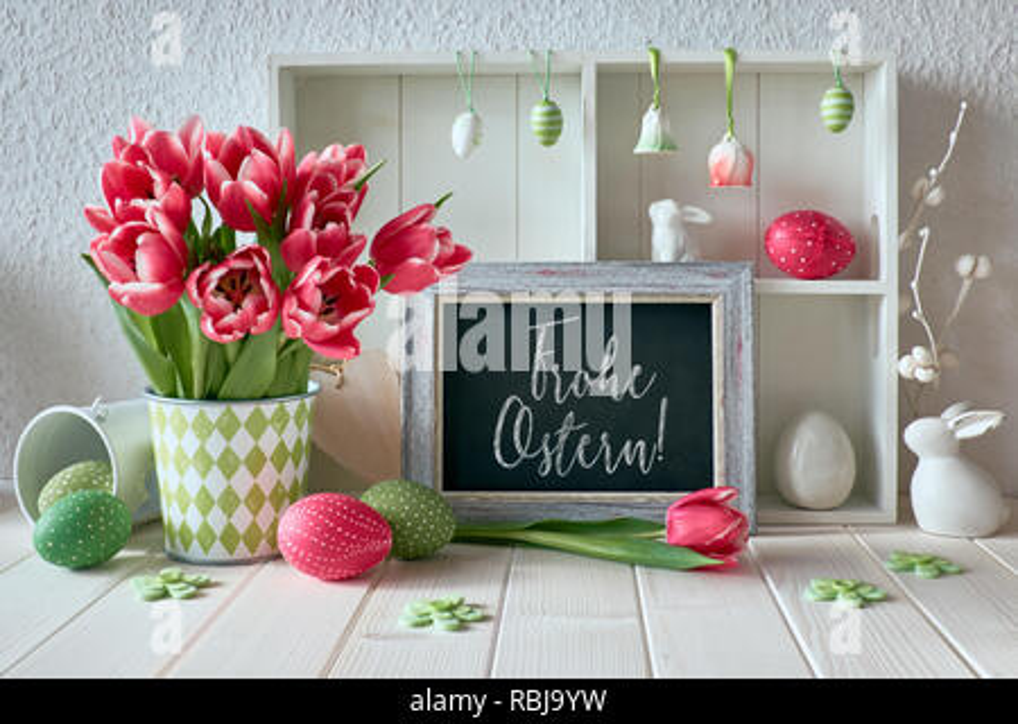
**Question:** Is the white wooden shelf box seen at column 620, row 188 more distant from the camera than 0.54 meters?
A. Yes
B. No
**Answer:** A

